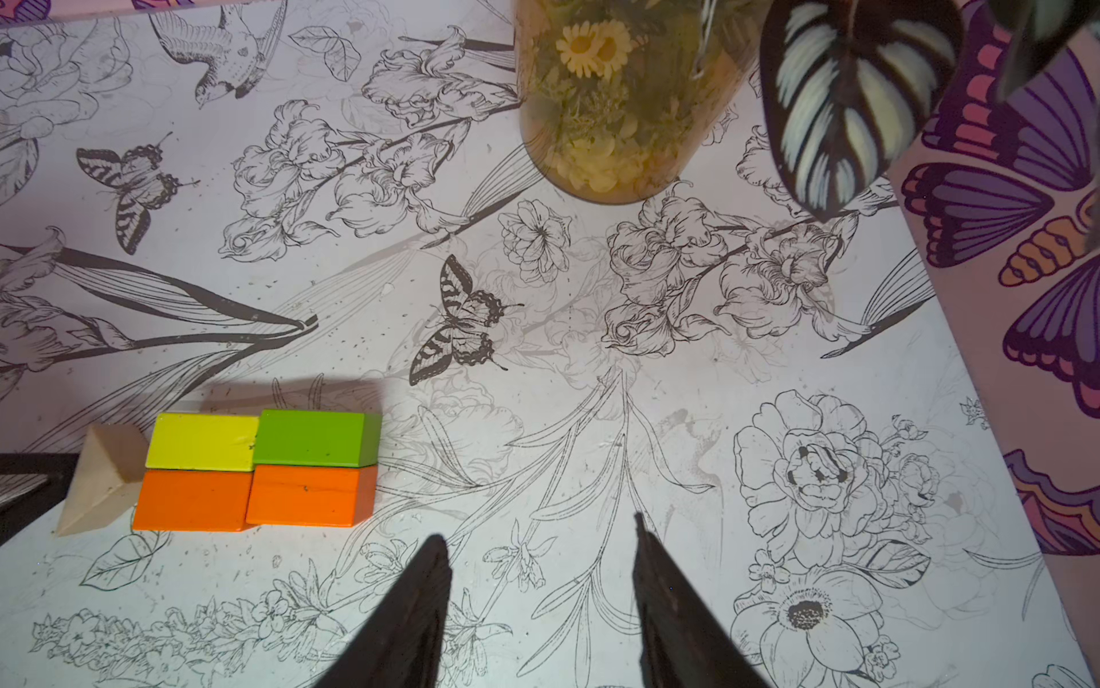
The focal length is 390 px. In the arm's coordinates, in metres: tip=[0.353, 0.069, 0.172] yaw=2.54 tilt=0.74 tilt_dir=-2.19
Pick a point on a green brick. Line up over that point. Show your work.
Green brick: at (299, 438)
Going straight down, the gripper lands at: (539, 494)
Error right in the picture ≈ -0.141 m
Error up in the picture ≈ 0.031 m
Picture right, in the arm's axes = (cos(yaw), sin(yaw)) = (cos(2.54), sin(2.54)) = (-0.824, 0.566)
Picture up, in the arm's axes = (-sin(yaw), cos(yaw)) = (-0.566, -0.824)
Move = error right × picture right + error up × picture up = -0.141 × (-0.824, 0.566) + 0.031 × (-0.566, -0.824) = (0.099, -0.105) m
Target = tip + move = (0.353, 0.069) + (0.099, -0.105) = (0.452, -0.036) m
Length of the move = √(0.099² + (-0.105)²) = 0.144 m
Lined up already (within 0.02 m)? 0.144 ≥ 0.02, so no
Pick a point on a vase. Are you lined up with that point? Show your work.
Vase: at (632, 73)
Going straight down, the gripper lands at: (539, 494)
Error right in the picture ≈ 0.046 m
Error up in the picture ≈ 0.203 m
Picture right, in the arm's axes = (cos(yaw), sin(yaw)) = (cos(2.54), sin(2.54)) = (-0.824, 0.566)
Picture up, in the arm's axes = (-sin(yaw), cos(yaw)) = (-0.566, -0.824)
Move = error right × picture right + error up × picture up = 0.046 × (-0.824, 0.566) + 0.203 × (-0.566, -0.824) = (-0.153, -0.141) m
Target = tip + move = (0.353, 0.069) + (-0.153, -0.141) = (0.200, -0.072) m
Length of the move = √((-0.153)² + (-0.141)²) = 0.208 m
Lined up (within 0.02 m)? 0.208 ≥ 0.02, so no
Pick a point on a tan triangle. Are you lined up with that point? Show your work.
Tan triangle: at (105, 488)
Going straight down, the gripper lands at: (539, 494)
Error right in the picture ≈ -0.251 m
Error up in the picture ≈ 0.003 m
Picture right, in the arm's axes = (cos(yaw), sin(yaw)) = (cos(2.54), sin(2.54)) = (-0.824, 0.566)
Picture up, in the arm's axes = (-sin(yaw), cos(yaw)) = (-0.566, -0.824)
Move = error right × picture right + error up × picture up = -0.251 × (-0.824, 0.566) + 0.003 × (-0.566, -0.824) = (0.205, -0.145) m
Target = tip + move = (0.353, 0.069) + (0.205, -0.145) = (0.558, -0.076) m
Length of the move = √(0.205² + (-0.145)²) = 0.251 m
Lined up (within 0.02 m)? 0.251 ≥ 0.02, so no
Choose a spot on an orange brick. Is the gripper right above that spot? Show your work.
Orange brick: at (299, 495)
Going straight down, the gripper lands at: (539, 494)
Error right in the picture ≈ -0.136 m
Error up in the picture ≈ 0.001 m
Picture right, in the arm's axes = (cos(yaw), sin(yaw)) = (cos(2.54), sin(2.54)) = (-0.824, 0.566)
Picture up, in the arm's axes = (-sin(yaw), cos(yaw)) = (-0.566, -0.824)
Move = error right × picture right + error up × picture up = -0.136 × (-0.824, 0.566) + 0.001 × (-0.566, -0.824) = (0.111, -0.078) m
Target = tip + move = (0.353, 0.069) + (0.111, -0.078) = (0.464, -0.009) m
Length of the move = √(0.111² + (-0.078)²) = 0.136 m
Lined up (within 0.02 m)? 0.136 ≥ 0.02, so no
